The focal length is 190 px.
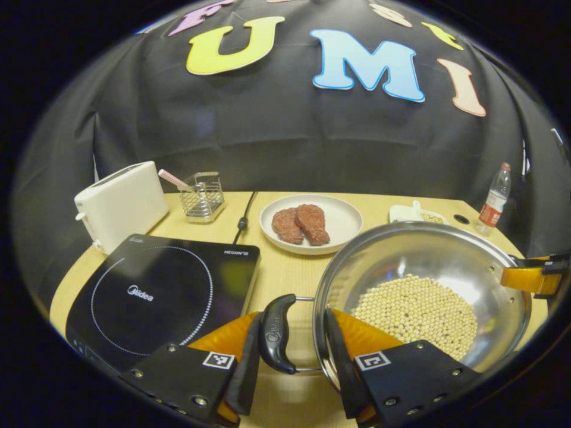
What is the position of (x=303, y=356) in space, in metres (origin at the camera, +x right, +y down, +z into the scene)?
(0.017, 0.190, 0.163)

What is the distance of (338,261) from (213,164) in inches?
21.91

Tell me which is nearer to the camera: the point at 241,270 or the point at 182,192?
the point at 241,270

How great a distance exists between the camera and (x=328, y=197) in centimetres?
47.9

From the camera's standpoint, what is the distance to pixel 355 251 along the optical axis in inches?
7.75

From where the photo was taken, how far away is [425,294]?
0.18 metres

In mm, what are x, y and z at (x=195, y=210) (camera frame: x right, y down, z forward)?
(-231, -11, 448)

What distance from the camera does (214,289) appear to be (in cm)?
20.4

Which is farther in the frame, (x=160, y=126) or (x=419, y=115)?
(x=160, y=126)

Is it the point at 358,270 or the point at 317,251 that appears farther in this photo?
the point at 317,251

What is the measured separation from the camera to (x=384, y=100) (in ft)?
1.39

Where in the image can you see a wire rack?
[203,196]

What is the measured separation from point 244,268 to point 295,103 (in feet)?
1.67

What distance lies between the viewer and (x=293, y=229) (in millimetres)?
376

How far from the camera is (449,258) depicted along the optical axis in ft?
0.64

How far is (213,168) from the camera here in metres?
0.59

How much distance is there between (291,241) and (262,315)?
0.728ft

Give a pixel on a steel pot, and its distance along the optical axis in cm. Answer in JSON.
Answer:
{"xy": [422, 255], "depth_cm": 21.6}

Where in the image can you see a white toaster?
(119, 205)

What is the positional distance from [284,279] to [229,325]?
0.18m

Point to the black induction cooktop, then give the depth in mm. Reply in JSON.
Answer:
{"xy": [154, 291], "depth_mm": 188}
